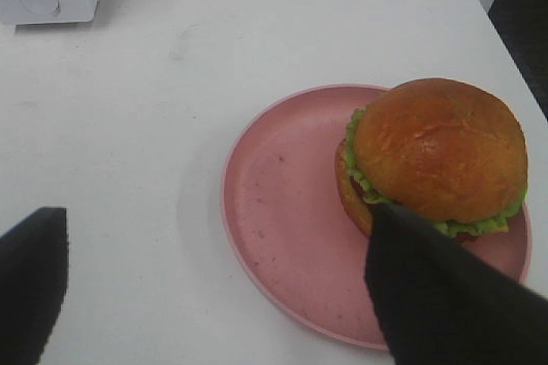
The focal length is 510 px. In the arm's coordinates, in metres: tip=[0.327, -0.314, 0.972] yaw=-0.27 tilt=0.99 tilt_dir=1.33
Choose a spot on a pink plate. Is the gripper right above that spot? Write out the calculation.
Pink plate: at (289, 210)
Spot straight below the gripper: below the image
Offset right in the image ~ 0.049 m
Offset up in the image ~ 0.116 m
Image right, in the arm's axes = (cos(yaw), sin(yaw)) = (cos(-0.27), sin(-0.27)) = (0.964, -0.267)
Image up, in the arm's axes = (-sin(yaw), cos(yaw)) = (0.267, 0.964)
Move = offset right * image right + offset up * image up = 0.049 * (0.964, -0.267) + 0.116 * (0.267, 0.964) = (0.078, 0.099) m
Target = tip + move = (0.327, -0.314) + (0.078, 0.099) = (0.405, -0.215) m
Length of the move = sqrt(0.078**2 + 0.099**2) = 0.126 m
Lined up (within 0.02 m)? 0.126 >= 0.02, so no
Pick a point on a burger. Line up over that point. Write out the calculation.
Burger: at (436, 144)
Spot straight below the gripper: below the image
Offset right in the image ~ 0.122 m
Offset up in the image ~ 0.111 m
Image right, in the arm's axes = (cos(yaw), sin(yaw)) = (cos(-0.27), sin(-0.27)) = (0.964, -0.267)
Image up, in the arm's axes = (-sin(yaw), cos(yaw)) = (0.267, 0.964)
Move = offset right * image right + offset up * image up = 0.122 * (0.964, -0.267) + 0.111 * (0.267, 0.964) = (0.147, 0.074) m
Target = tip + move = (0.327, -0.314) + (0.147, 0.074) = (0.474, -0.240) m
Length of the move = sqrt(0.147**2 + 0.074**2) = 0.165 m
Lined up to begin with (within 0.02 m)? 0.165 >= 0.02, so no
